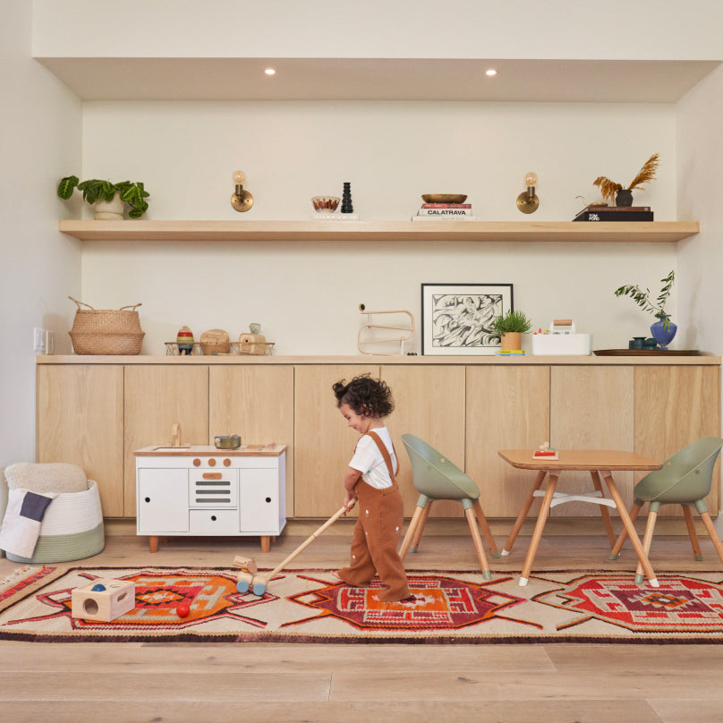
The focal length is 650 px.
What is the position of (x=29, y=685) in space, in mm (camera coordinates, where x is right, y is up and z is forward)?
(-1026, -1004, 1997)

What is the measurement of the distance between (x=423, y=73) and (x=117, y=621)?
3.34m

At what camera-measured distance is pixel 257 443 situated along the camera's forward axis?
12.6ft

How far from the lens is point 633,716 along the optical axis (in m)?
1.83

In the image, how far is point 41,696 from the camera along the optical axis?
6.33 ft

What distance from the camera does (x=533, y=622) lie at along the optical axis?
249cm

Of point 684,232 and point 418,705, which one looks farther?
point 684,232

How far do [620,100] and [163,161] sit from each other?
3082mm

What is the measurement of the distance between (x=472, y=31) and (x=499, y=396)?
210 centimetres

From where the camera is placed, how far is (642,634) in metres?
2.38

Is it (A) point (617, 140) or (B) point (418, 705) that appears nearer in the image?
(B) point (418, 705)

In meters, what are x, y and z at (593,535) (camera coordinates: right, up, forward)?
(1.40, -1.05, 3.88)

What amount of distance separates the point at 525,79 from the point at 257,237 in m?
1.94

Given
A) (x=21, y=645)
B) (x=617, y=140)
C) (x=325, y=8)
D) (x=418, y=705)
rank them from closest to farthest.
(x=418, y=705)
(x=21, y=645)
(x=325, y=8)
(x=617, y=140)

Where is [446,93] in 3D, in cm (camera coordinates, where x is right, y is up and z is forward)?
(56, 174, 420)

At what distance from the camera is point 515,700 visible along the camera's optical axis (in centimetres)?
191

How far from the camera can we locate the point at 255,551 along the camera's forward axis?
3.53 meters

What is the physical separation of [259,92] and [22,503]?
2.83 metres

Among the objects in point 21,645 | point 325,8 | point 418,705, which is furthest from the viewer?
point 325,8

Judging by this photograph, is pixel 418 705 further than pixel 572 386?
No

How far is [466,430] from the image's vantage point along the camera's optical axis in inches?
150

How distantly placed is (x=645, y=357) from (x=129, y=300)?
329 centimetres

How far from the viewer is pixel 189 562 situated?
3.32 metres
